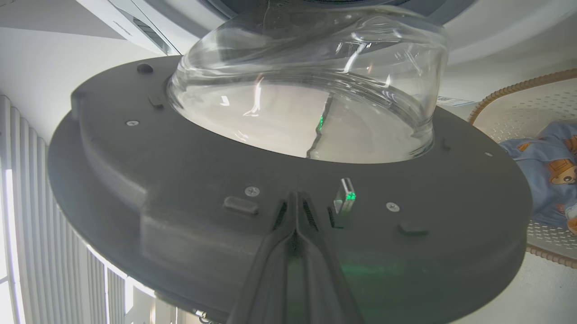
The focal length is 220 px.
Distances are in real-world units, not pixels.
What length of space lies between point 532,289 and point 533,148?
0.866ft

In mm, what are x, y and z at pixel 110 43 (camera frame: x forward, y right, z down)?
(1124, -916, -611)

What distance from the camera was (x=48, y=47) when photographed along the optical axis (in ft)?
3.66

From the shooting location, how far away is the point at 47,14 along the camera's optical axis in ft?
3.62

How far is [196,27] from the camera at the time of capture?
0.31m

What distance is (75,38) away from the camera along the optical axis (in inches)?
43.38

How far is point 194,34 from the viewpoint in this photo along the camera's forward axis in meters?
0.32

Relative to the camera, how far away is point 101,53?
1.15 metres

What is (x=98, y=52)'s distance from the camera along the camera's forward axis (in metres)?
1.15

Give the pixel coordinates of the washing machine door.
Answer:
(180, 180)

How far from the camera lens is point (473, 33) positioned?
0.957ft

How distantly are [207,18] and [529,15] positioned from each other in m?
0.39

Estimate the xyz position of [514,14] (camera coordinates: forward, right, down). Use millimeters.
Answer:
(241, 265, -172)
